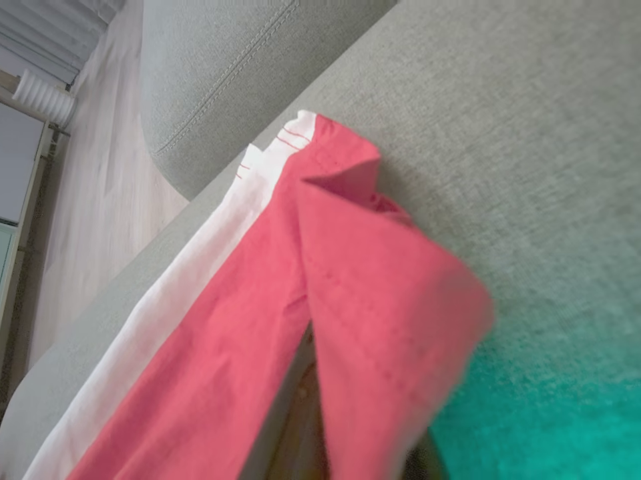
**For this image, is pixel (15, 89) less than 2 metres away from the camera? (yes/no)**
no

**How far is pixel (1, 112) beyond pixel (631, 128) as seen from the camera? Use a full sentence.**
Measured from the camera, pixel (1, 112) sits behind pixel (631, 128) by 2.1 metres.

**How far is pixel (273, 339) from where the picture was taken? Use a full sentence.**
Seen from the camera, pixel (273, 339) lies at a depth of 0.1 metres.

